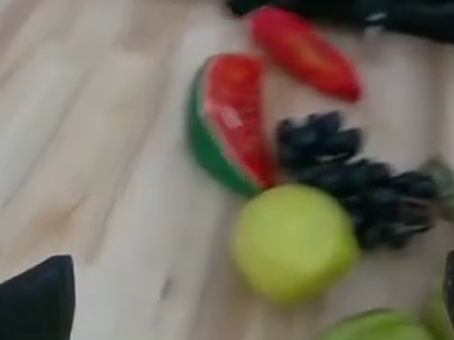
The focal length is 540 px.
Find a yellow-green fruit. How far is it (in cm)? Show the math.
Position in the image: (292, 240)
Endpoints: (244, 277), (339, 206)
Size in pixels = √((339 − 244)² + (277 − 206)²) = 119 px
Real size ≈ 7.3 cm
Depth = focal length × real size / size in pixels = 540 × 7.3 / 119 = 33.1 cm
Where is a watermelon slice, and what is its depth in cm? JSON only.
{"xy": [228, 143], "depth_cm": 39.5}
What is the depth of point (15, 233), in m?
0.375
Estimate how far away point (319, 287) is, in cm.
32.7
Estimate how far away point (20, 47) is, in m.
0.487
